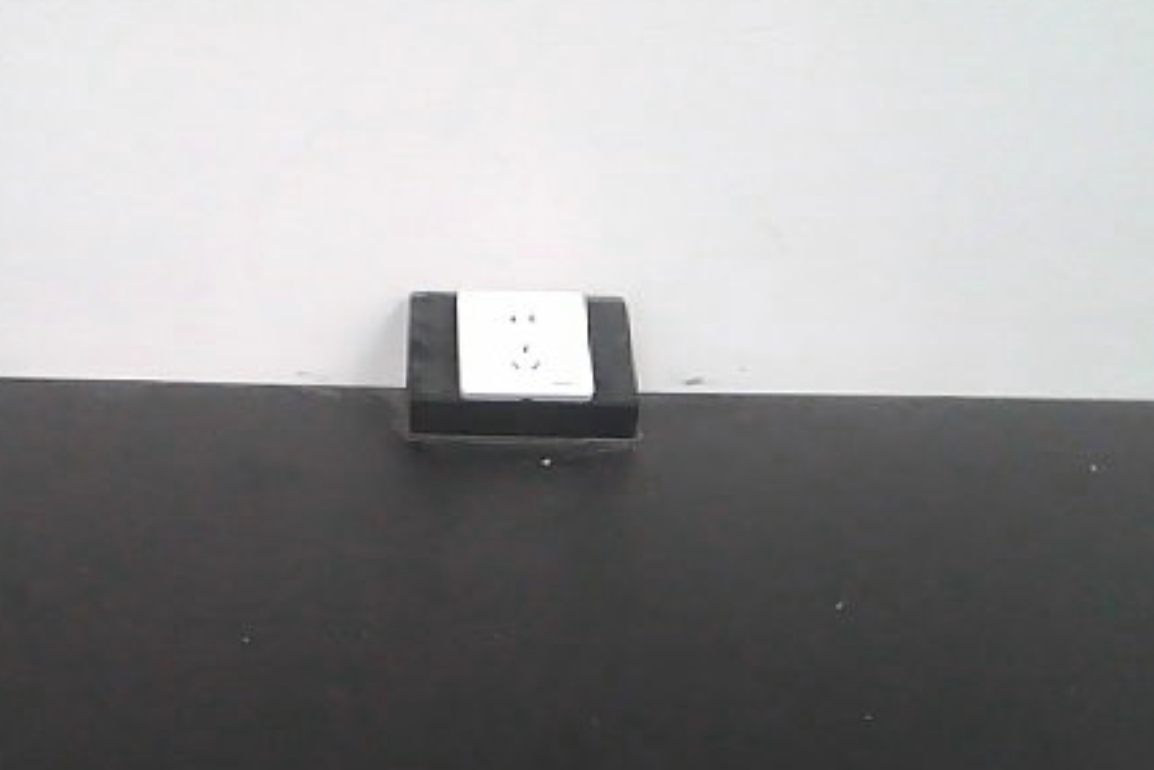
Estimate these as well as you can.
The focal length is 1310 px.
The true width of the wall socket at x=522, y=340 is 8.3 centimetres.
